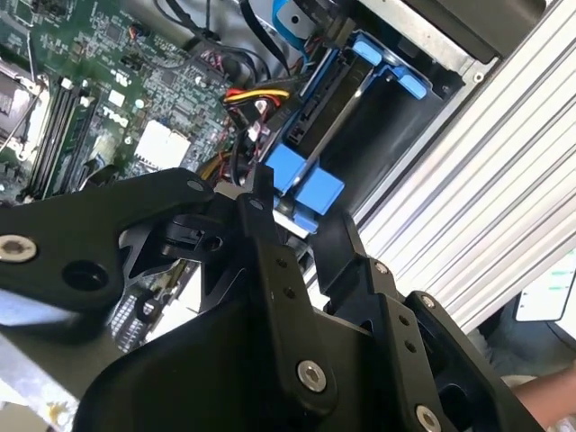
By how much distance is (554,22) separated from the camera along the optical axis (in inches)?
12.48

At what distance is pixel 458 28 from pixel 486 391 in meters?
0.16

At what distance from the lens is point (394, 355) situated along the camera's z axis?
3.11 inches

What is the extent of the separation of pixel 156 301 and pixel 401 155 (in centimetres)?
32.3

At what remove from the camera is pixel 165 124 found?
353 millimetres

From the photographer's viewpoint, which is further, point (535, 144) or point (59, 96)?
point (535, 144)

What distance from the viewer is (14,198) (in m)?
0.40

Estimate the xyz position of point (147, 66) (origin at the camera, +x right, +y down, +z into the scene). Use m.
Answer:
(-0.131, -0.139, 0.330)

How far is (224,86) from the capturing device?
33.3 cm

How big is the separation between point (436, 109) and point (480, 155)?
0.665 ft

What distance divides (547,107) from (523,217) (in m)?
0.12

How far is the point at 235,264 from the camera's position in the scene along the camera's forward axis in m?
0.10

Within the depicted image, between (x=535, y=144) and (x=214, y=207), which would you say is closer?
(x=214, y=207)

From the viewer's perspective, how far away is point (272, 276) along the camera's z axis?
8.3 centimetres

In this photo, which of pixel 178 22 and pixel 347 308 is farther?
pixel 178 22

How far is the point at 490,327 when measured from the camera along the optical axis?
2.806ft

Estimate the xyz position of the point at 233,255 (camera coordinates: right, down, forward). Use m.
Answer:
(-0.015, 0.011, 0.101)

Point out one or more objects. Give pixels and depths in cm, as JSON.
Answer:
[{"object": "disk", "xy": [310, 189], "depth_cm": 22.8}]
